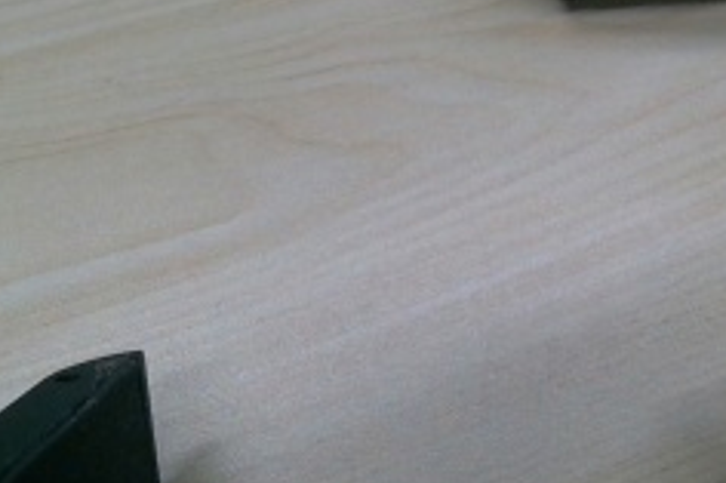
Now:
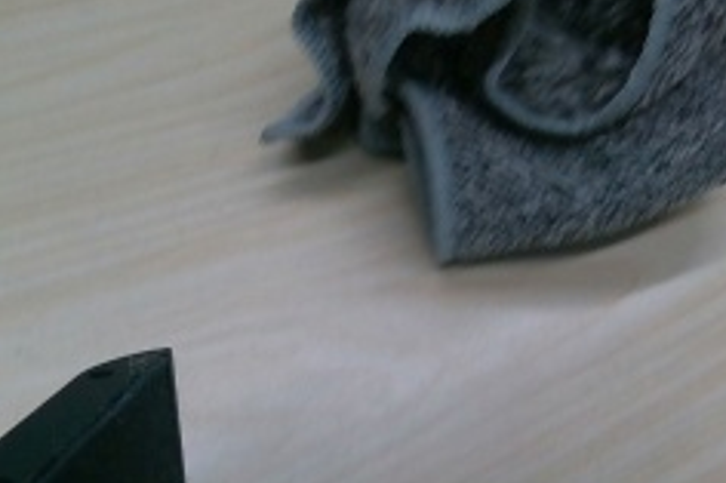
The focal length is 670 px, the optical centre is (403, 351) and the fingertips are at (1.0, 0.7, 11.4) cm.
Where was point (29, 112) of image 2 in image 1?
out of view
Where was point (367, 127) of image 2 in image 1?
out of view
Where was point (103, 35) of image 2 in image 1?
out of view
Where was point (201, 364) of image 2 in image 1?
[304, 94]
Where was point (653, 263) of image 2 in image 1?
out of view
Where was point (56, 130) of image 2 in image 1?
out of view
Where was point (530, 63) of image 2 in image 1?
out of view
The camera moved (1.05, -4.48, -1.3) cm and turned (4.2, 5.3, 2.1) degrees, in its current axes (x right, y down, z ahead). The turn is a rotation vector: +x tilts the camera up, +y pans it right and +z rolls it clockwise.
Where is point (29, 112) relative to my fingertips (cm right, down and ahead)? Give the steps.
Match in image 1: out of view, so can't triangulate
Depth ≈ 19.2 cm
Right of the camera = (x - centre x) * depth / focal length = (29 - 403) * 19.2 / 670 = -10.7 cm
Down from the camera = (y - centre y) * depth / focal length = (112 - 351) * 19.2 / 670 = -6.8 cm
From the fingertips = (right, down, depth) - fingertips = (-10.7, -6.8, 19.2) - (1.0, 0.7, 11.4) = (-11.7, -7.5, 7.8) cm
Between the fingers? no
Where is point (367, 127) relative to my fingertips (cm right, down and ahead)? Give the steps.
Match in image 1: out of view, so can't triangulate
Depth ≈ 17.8 cm
Right of the camera = (x - centre x) * depth / focal length = (367 - 403) * 17.8 / 670 = -1.0 cm
Down from the camera = (y - centre y) * depth / focal length = (127 - 351) * 17.8 / 670 = -6.0 cm
From the fingertips = (right, down, depth) - fingertips = (-1.0, -6.0, 17.8) - (1.0, 0.7, 11.4) = (-2.0, -6.7, 6.4) cm
Between the fingers? no
